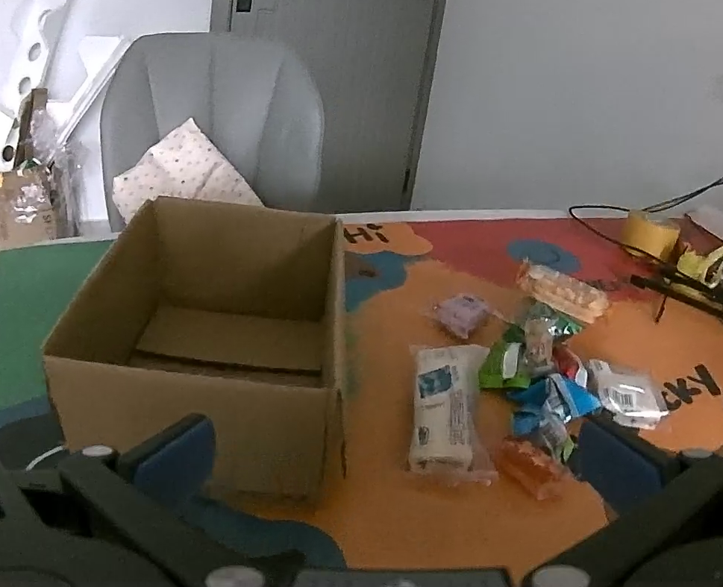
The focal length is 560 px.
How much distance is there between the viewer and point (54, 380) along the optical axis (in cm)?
25.4

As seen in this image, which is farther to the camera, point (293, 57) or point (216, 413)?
point (293, 57)

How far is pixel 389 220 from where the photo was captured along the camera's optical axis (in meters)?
0.702

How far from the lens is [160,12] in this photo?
166.1 cm

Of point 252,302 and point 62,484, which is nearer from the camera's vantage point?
point 62,484

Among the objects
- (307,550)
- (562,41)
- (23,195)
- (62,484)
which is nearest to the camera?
(62,484)

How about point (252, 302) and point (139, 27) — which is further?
point (139, 27)

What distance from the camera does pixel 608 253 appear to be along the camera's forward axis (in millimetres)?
704

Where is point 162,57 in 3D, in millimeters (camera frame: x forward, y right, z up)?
(1052, -430, 497)

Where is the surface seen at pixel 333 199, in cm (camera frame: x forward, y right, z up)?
(228.9, -11.7, 39.0)

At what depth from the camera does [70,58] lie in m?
1.613

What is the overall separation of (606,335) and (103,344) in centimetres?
45.5

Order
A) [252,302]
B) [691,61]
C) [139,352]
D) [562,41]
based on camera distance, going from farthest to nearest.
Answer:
1. [562,41]
2. [691,61]
3. [252,302]
4. [139,352]

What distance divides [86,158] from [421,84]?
52.23 inches

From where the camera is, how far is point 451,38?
76.42 inches

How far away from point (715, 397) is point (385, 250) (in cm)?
38.7

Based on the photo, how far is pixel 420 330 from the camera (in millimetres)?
494

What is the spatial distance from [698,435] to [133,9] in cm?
196.4

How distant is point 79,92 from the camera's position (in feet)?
5.228

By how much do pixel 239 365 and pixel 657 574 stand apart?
0.375 meters

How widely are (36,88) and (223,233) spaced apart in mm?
1555

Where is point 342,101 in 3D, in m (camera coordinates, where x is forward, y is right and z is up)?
(2.073, -0.082, 0.745)

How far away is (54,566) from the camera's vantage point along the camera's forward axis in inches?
2.24
